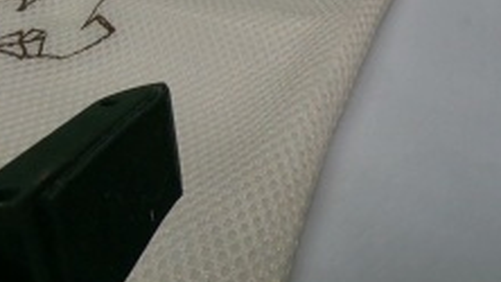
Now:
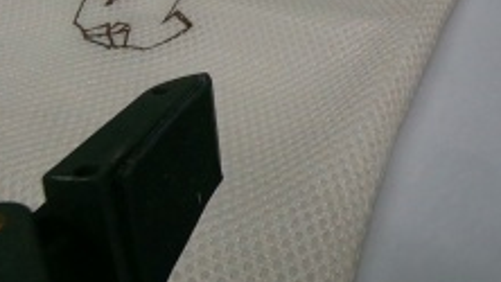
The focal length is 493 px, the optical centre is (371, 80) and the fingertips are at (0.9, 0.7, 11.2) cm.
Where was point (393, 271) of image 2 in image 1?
out of view
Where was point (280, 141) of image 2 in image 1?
[207, 152]
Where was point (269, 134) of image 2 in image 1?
[195, 145]
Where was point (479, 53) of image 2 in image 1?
[415, 50]
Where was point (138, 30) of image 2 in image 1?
[55, 37]
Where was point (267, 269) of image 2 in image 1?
out of view
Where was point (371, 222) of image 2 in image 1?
[302, 234]
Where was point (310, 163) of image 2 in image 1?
[236, 176]
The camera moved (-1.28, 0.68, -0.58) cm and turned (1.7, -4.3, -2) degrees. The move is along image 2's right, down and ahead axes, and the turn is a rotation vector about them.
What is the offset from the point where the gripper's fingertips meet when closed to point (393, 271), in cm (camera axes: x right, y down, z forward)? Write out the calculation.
Match in image 1: out of view, so can't triangulate
Depth by eye ≈ 15.6 cm
Right of the camera = (x − centre x) × depth ÷ focal length = (393 − 371) × 15.6 ÷ 493 = 0.7 cm
Down from the camera = (y − centre y) × depth ÷ focal length = (271 − 80) × 15.6 ÷ 493 = 6.0 cm
Offset = (right, down, depth) − fingertips = (0.7, 6.0, 15.6) − (0.9, 0.7, 11.2) = (-0.2, 5.3, 4.4) cm
Between the fingers? no
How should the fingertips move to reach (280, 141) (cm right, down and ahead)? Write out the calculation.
Match in image 1: (207, 152)
Lens distortion: small
Corrected for the turn = (207, 152) rotated by (-1.7, 4.3, 2) degrees = (244, 160)
Parallax in x = 244 − 280 = -36 px
Pixels from centre = 244 − 371 = -127 px
Depth = (focal length × move right − pixels from centre × move ahead) ÷ parallax = (493 × (-1.28) − (-127) × (-0.58)) ÷ (-36) = (-631.04 − 73.66) ÷ (-36) = -704.7 ÷ (-36) = 19.6 cm
Right of the camera = (x − centre x) × depth ÷ focal length = (280 − 371) × 19.6 ÷ 493 = -3.6 cm
Down from the camera = (y − centre y) × depth ÷ focal length = (141 − 80) × 19.6 ÷ 493 = 2.4 cm
Offset = (right, down, depth) − fingertips = (-3.6, 2.4, 19.6) − (0.9, 0.7, 11.2) = (-4.5, 1.7, 8.4) cm
Between the fingers? no
